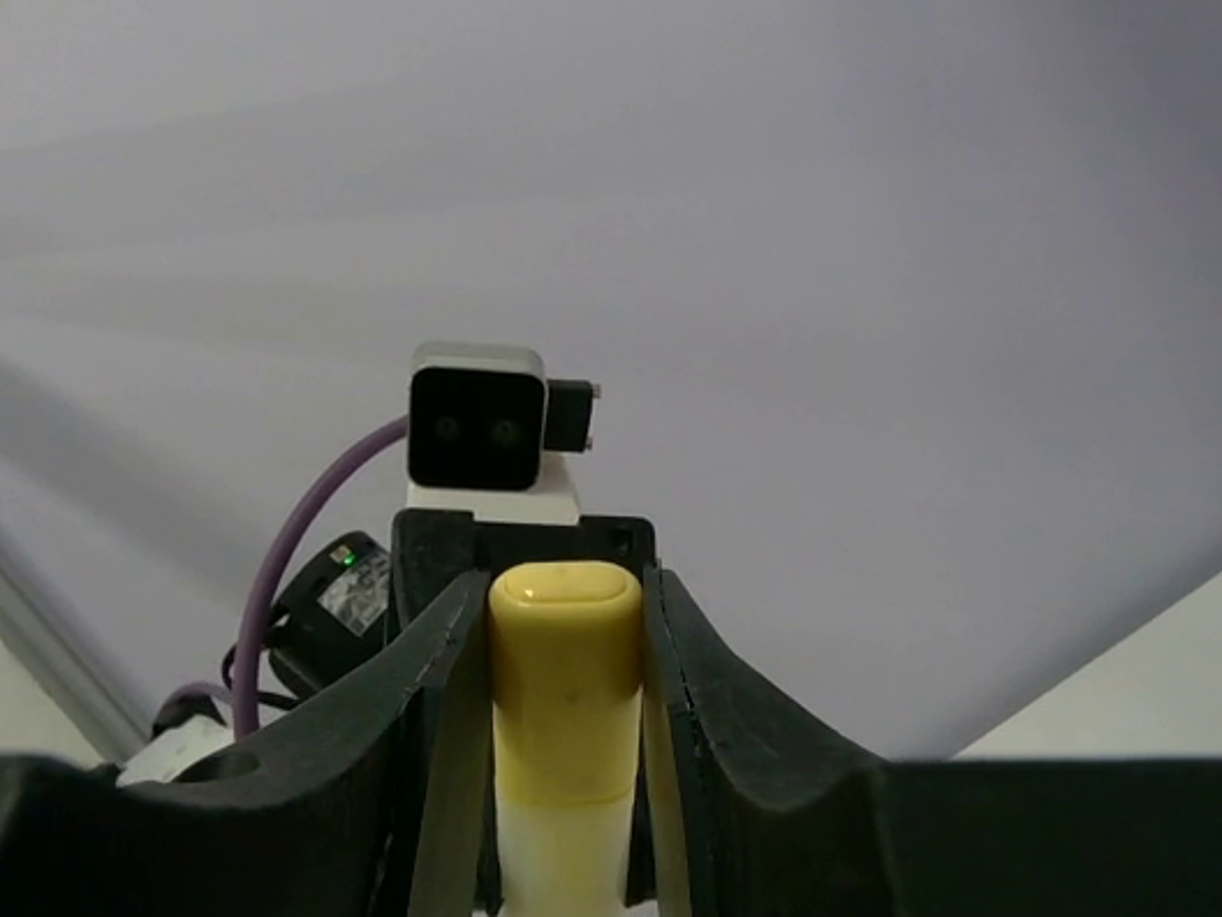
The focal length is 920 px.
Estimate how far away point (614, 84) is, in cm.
67.9
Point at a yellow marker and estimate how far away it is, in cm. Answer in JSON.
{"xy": [563, 619], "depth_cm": 12.9}
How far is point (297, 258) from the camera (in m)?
0.72
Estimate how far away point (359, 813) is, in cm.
6.6
